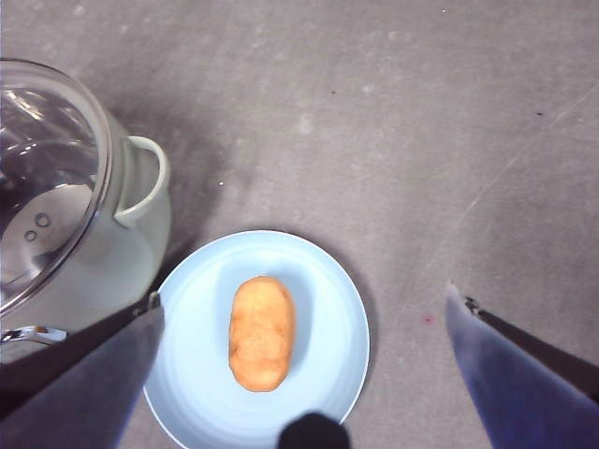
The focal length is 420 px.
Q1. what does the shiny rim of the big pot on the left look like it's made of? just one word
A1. metal

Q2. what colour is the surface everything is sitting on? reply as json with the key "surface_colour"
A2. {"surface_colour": "grey"}

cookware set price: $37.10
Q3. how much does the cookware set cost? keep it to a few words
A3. it costs $37.10

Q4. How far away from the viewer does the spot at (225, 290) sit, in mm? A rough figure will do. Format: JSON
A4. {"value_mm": 406}

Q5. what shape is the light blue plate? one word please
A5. round

